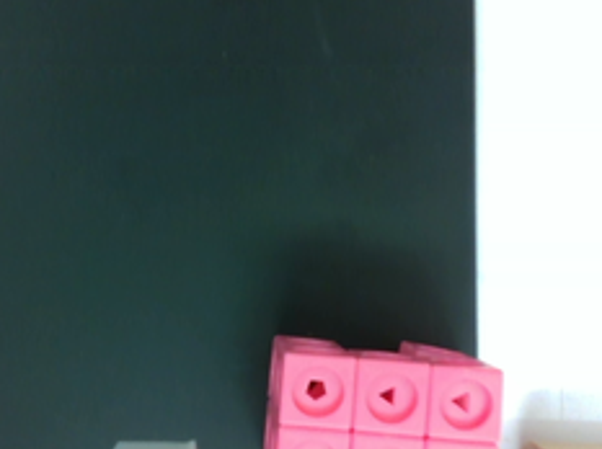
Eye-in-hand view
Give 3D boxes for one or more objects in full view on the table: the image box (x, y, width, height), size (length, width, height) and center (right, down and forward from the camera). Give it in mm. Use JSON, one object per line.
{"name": "pink plastic cube block", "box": [271, 338, 86, 93], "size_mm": [21, 21, 40], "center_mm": [2, 43, 223]}

